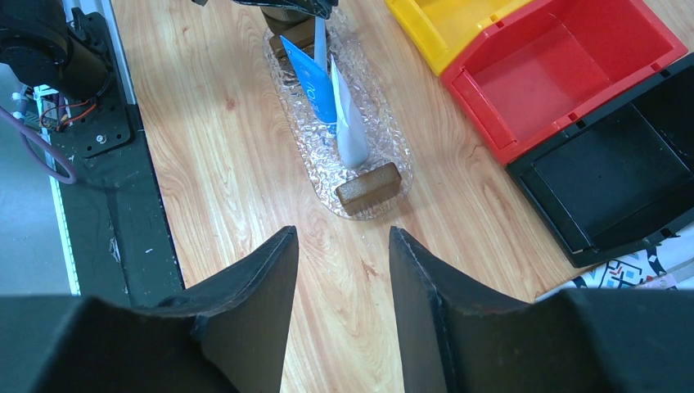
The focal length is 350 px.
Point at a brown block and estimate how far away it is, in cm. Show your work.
Position in the image: (371, 188)
Edges: (340, 202), (400, 175)
Apparent size = √((400 − 340)² + (202 − 175)²) = 66 px
True size ≈ 5.9 cm
Distance from the camera = focal length × true size / apparent size = 350 × 5.9 / 66 = 31.3 cm
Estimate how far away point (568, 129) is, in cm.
31.2
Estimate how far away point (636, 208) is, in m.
0.36
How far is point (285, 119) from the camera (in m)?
0.43
